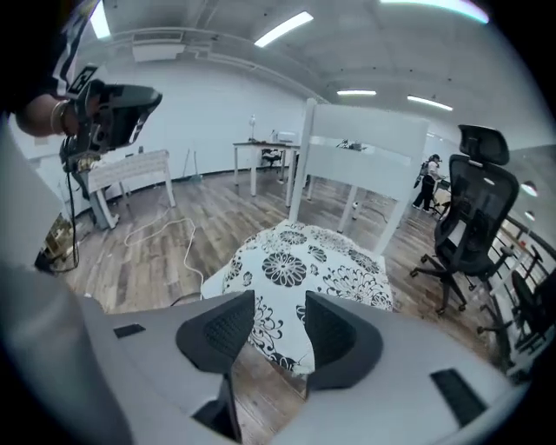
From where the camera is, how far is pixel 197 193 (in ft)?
6.581

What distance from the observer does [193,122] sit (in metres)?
2.303

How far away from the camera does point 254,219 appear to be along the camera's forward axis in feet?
4.573

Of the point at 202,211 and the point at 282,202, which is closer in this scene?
the point at 202,211

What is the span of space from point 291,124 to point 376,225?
4.328 metres

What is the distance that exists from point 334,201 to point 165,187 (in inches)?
136.25

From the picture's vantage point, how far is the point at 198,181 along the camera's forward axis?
8.820 feet

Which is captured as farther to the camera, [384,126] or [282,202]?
[282,202]

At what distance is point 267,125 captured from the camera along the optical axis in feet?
11.261

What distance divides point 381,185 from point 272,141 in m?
2.300

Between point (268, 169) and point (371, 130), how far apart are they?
433.6 centimetres

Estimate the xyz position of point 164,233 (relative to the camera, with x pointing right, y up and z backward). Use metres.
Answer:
(-1.103, -0.064, -1.042)

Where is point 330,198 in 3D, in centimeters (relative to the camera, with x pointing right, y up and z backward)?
(93.3, 49.8, -219.8)

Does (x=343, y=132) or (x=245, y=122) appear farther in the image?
(x=245, y=122)

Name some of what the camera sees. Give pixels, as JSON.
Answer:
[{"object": "cushion", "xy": [303, 262]}]

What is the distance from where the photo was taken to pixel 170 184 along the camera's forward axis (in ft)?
4.652

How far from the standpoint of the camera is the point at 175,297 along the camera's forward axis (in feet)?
1.901

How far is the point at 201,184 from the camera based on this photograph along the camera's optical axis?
8.017 ft
